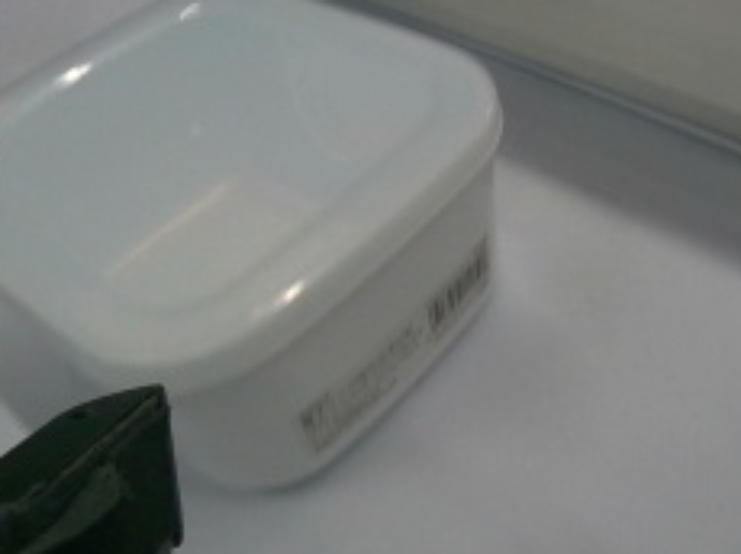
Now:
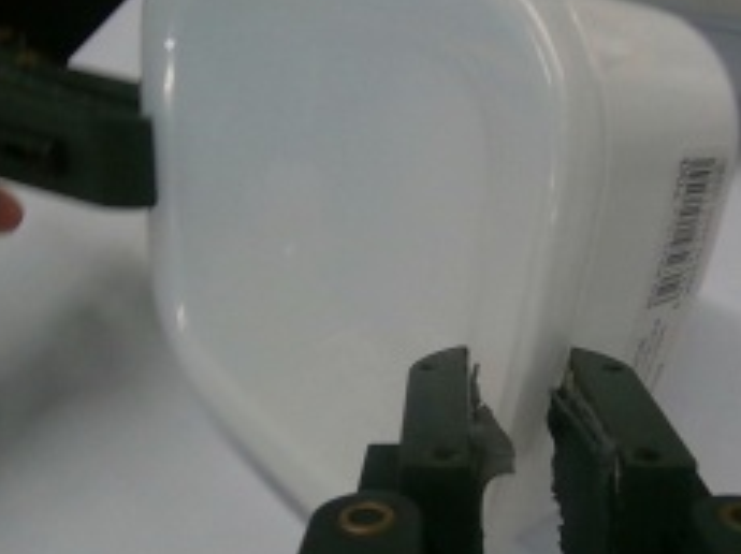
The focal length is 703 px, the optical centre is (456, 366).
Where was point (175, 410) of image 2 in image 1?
out of view
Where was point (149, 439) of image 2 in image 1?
out of view
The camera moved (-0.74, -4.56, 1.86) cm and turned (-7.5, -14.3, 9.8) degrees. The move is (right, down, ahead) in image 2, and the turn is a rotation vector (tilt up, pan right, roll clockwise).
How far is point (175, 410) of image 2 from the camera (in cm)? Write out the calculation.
Match in image 1: out of view, so can't triangulate
Depth ≈ 24.5 cm
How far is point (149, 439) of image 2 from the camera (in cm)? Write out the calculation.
Match in image 1: out of view, so can't triangulate
Depth ≈ 24.4 cm
